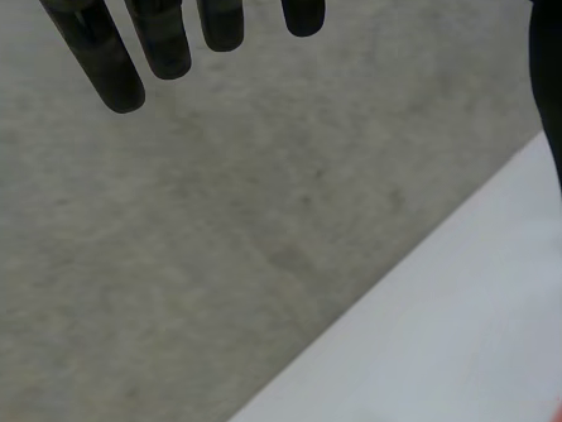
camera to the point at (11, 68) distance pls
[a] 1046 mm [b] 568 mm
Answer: b
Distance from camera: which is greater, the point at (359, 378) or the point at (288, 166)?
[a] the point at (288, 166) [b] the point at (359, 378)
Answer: a
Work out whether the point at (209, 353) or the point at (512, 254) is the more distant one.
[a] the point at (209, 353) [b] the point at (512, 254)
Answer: a
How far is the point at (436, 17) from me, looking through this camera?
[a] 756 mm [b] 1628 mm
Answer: a
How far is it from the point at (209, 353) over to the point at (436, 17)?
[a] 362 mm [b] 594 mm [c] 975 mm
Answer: b
